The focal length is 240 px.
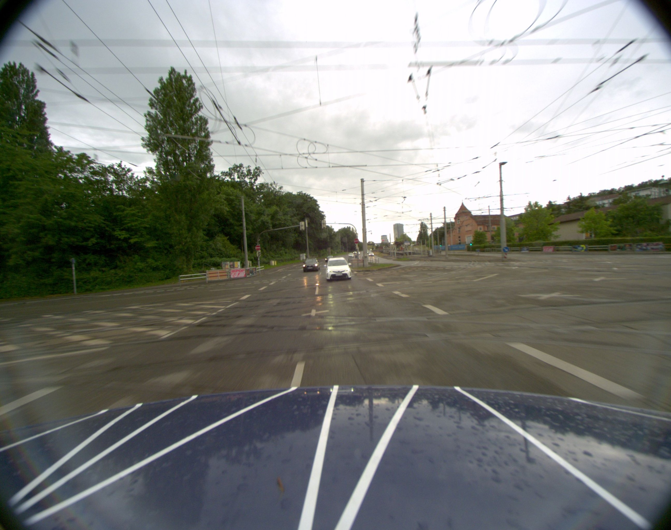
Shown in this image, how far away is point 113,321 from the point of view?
792 cm

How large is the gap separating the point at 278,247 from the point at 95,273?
3601cm

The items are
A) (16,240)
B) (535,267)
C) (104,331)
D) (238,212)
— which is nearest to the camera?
(104,331)

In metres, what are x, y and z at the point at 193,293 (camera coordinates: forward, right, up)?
(14.93, -9.07, -1.61)

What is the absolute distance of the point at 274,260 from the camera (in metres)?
43.4

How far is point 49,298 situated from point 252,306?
58.3ft

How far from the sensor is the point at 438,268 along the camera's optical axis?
442 inches

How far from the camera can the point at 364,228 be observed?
87.2 feet

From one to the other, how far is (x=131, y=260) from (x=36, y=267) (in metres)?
5.91

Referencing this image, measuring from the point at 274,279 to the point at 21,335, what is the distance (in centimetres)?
1503

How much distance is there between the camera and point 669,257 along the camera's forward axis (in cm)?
1056

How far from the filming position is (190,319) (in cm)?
744

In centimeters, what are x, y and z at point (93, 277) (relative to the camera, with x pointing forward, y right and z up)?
(2021, -2089, -84)

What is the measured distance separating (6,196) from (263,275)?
70.2 ft

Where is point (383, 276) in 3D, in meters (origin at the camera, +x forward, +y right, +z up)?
(9.33, 1.83, -0.35)

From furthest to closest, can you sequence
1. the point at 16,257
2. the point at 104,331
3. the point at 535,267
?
the point at 16,257
the point at 535,267
the point at 104,331

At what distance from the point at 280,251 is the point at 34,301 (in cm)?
3836

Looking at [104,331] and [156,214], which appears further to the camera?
[156,214]

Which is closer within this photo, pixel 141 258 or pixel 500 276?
pixel 500 276

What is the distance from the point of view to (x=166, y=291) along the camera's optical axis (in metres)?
17.0

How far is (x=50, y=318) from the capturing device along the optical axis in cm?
925

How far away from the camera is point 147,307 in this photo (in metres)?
10.5

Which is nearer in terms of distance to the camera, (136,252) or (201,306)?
(201,306)
